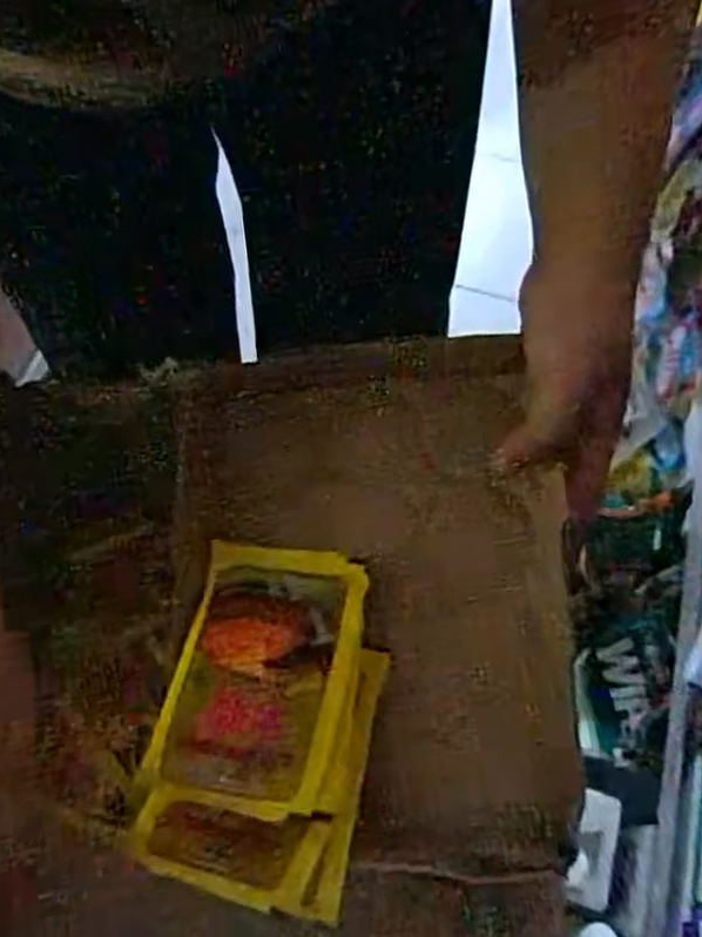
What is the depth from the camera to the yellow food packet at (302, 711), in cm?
35.4
